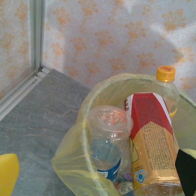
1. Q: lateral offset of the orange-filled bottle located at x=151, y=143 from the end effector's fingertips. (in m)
Right 0.069 m
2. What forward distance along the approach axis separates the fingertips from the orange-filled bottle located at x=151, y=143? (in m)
About 0.088 m
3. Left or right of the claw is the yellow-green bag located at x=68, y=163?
Left
